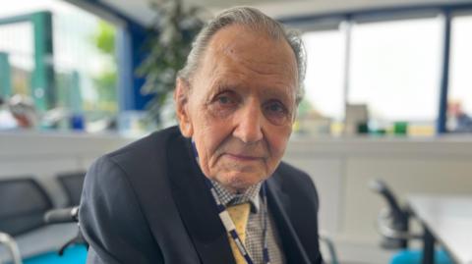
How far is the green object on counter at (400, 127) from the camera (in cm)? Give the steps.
Edge pixels: (393, 128), (407, 128)
Real size ≈ 14.4 cm
Apparent size = 407 - 393 = 14 px
Focal length ≈ 290 px
Depth = focal length · real size / apparent size = 290 · 14.4 / 14 = 298.3 cm
